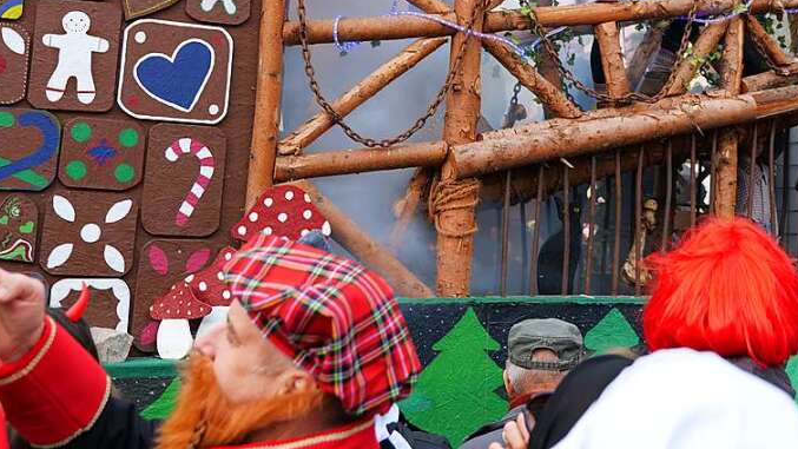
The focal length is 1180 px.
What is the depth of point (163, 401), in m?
3.898
